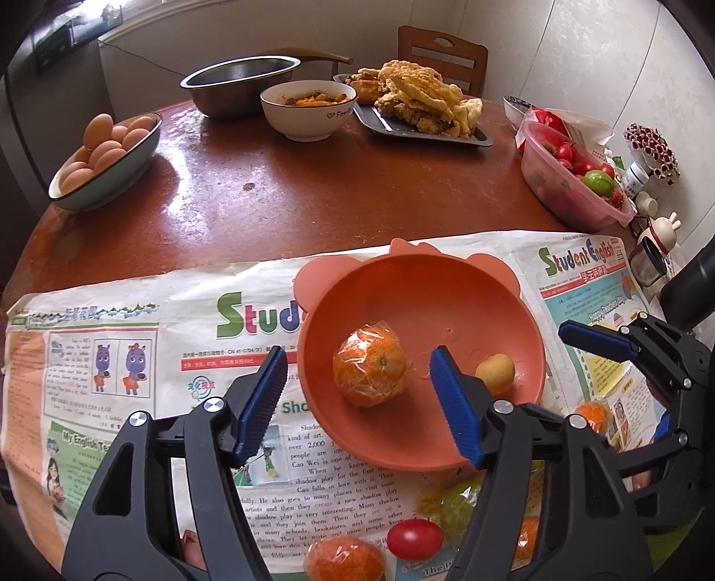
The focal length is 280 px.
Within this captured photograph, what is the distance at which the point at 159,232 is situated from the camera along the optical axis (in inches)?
7.89

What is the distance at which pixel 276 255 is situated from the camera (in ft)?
0.661

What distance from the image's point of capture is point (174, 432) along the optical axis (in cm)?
6.2

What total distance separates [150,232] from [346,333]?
20.5cm

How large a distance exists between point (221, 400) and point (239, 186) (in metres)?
0.227

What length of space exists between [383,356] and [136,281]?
195 mm

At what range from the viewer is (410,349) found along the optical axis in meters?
0.170

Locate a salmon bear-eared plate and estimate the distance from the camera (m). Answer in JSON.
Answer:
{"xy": [425, 286], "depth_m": 0.186}

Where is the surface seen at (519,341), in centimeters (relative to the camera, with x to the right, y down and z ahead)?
(11.3, 3.9, 16.7)

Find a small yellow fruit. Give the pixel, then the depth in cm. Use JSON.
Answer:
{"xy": [495, 373], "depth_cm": 14.4}

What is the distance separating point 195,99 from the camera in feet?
0.910

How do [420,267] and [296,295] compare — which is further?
[420,267]

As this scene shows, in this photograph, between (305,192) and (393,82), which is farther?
(393,82)

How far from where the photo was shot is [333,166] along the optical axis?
271 mm

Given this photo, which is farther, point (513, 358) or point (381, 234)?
point (381, 234)

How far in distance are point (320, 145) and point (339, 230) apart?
0.143m

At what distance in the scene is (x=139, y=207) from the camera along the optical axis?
215 millimetres

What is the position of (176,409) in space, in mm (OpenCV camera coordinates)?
(-110, 76, 129)

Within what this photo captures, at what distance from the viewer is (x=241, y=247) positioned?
0.661ft
